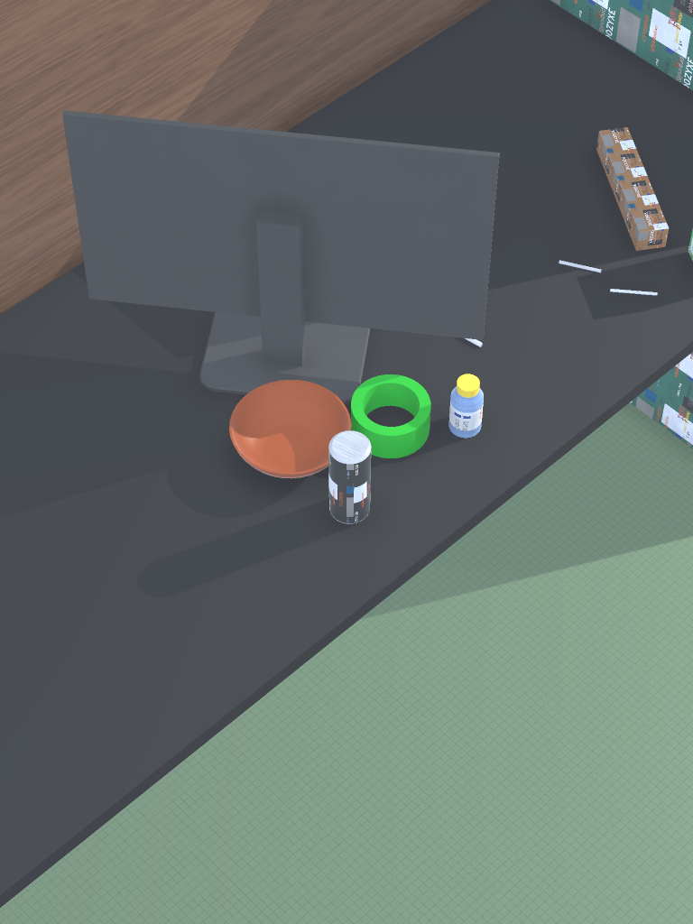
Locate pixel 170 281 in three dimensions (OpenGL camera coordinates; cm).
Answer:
(-23.5, 24.3, -264.0)

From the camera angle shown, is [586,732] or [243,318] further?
[586,732]

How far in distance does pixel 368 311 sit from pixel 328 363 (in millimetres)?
110

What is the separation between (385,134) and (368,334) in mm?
416

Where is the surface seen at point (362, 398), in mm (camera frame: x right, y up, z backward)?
(21, 85, -2615)

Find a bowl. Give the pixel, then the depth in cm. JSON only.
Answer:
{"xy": [288, 428], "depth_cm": 264.0}

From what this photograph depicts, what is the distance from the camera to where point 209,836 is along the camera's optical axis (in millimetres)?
3122

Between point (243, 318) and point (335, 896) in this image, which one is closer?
point (243, 318)

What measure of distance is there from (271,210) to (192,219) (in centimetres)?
11.0

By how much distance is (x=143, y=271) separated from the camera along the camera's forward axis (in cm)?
263.2

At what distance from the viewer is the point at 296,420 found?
104.21 inches

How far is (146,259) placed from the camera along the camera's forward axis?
2613 millimetres

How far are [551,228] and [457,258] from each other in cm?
39.0

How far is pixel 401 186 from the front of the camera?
8.018 feet

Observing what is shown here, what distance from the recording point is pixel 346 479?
8.099 ft

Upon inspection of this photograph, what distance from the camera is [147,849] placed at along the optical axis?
10.193ft

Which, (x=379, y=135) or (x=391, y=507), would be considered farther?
(x=379, y=135)

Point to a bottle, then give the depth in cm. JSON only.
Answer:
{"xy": [466, 407], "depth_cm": 258.6}

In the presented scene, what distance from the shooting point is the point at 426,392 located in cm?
262.2
